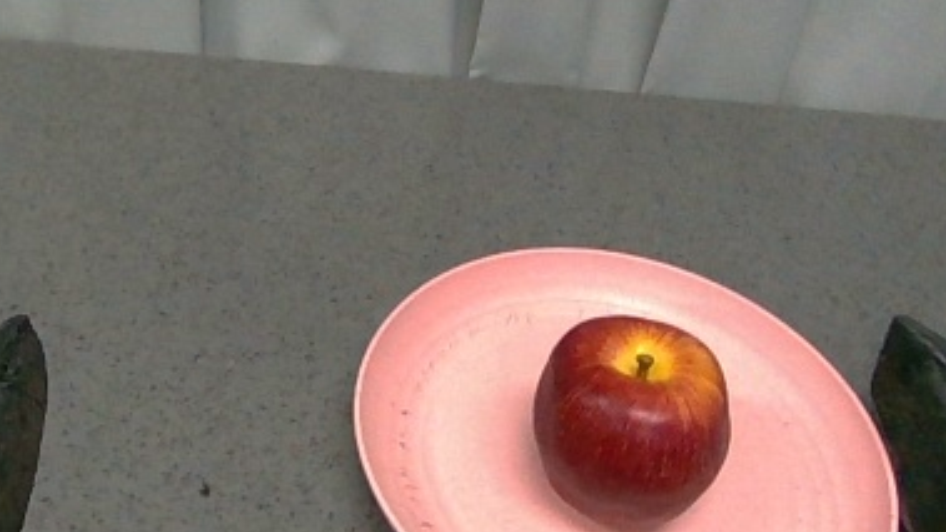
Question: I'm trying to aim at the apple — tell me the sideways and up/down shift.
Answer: Right by 9.2 centimetres, down by 20.1 centimetres.

